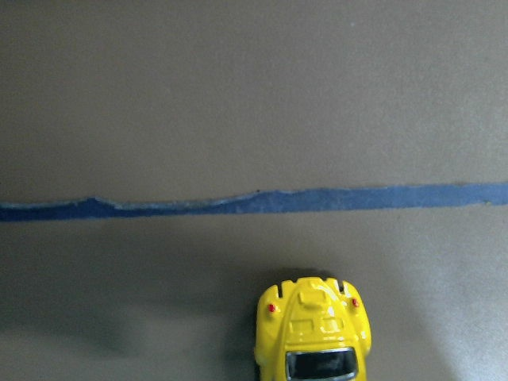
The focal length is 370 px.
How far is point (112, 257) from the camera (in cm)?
15.1
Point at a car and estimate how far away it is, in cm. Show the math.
Position in the image: (313, 327)
Edge pixels: (256, 329), (370, 329)
Apparent span = 370 - 256 = 114 px
True span ≈ 4.3 cm
Distance from the camera = focal length × true span / apparent span = 370 × 4.3 / 114 = 14.0 cm
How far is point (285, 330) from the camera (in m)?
0.135
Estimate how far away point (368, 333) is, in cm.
14.0
